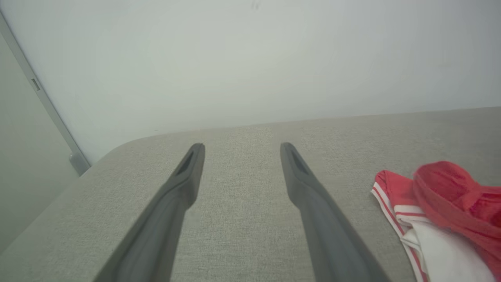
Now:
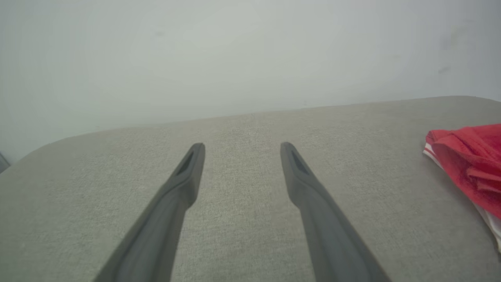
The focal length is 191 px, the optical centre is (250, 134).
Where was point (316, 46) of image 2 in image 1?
[364, 56]
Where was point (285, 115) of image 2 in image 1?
[336, 122]
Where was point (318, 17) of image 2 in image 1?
[367, 29]
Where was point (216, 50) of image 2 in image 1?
[268, 63]
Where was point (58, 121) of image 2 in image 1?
[129, 124]
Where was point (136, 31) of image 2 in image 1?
[201, 48]
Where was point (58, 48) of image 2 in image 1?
[136, 63]
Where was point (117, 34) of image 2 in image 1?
[185, 51]
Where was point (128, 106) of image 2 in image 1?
[188, 112]
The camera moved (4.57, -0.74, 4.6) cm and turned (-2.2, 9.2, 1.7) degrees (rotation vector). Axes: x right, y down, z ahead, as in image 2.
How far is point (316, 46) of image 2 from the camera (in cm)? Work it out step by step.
Same point in image 1: (364, 56)
Lens distortion: small
Corrected for the turn = (364, 56) rotated by (2.2, -9.2, -1.7) degrees = (325, 51)
Shift in x = 325 - 316 = 9 px, too small to triangulate
Depth: about 51.3 cm
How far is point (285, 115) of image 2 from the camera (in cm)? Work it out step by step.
Same point in image 1: (336, 122)
Lens distortion: small
Corrected for the turn = (336, 122) rotated by (2.2, -9.2, -1.7) degrees = (301, 114)
Shift in x = 301 - 285 = 16 px
Pixels from centre = 301 - 250 = 51 px
Depth = (focal length * move right - pixels from centre * move ahead) / shift = (191 * 4.57 - 51 * 4.6) / 16 = (872.87 - 234.6) / 16 = 638.27 / 16 = 39.9 cm
